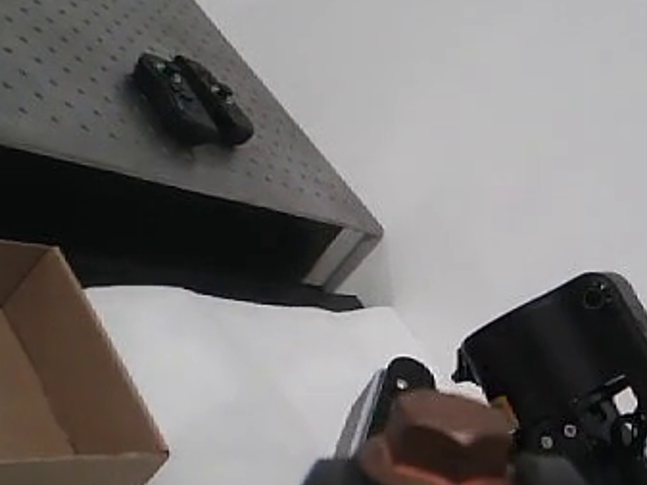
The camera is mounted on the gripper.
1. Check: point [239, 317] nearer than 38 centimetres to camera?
nope
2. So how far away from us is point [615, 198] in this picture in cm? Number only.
79.5
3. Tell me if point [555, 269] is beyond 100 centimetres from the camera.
nope
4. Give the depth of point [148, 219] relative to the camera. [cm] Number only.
71.4
